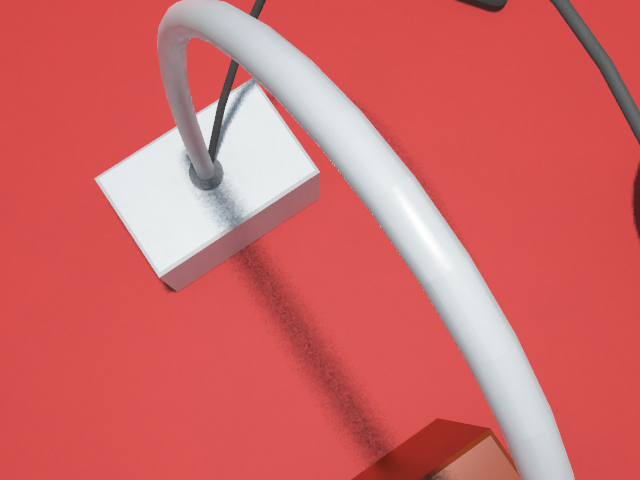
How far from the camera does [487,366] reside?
14.5cm

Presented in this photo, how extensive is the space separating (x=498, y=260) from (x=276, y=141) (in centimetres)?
16.2

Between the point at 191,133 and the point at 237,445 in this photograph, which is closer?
the point at 191,133

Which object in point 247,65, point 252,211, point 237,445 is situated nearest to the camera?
point 247,65

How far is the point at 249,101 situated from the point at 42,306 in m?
0.182

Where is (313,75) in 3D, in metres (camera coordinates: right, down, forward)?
(-0.001, -0.031, 0.155)

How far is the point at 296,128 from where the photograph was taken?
1.753ft

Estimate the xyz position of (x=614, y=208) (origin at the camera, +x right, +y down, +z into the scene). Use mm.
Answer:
(186, -20, 527)

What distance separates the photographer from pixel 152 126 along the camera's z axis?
533 millimetres

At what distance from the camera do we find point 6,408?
500 mm

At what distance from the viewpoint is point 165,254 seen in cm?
45.0

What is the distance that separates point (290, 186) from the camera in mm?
458

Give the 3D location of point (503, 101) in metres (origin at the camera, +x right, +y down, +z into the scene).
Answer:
(0.119, -0.090, 0.539)

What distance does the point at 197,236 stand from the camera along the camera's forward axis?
1.484 feet

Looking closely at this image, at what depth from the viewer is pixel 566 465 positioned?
160 millimetres

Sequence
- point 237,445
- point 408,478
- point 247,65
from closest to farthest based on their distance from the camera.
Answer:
1. point 247,65
2. point 408,478
3. point 237,445

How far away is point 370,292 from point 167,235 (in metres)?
0.135

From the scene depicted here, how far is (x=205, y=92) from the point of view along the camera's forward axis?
538 mm

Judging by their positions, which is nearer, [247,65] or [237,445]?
[247,65]

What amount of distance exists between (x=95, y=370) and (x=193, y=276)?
8.3 centimetres

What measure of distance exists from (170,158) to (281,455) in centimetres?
18.7

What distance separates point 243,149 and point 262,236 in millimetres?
77
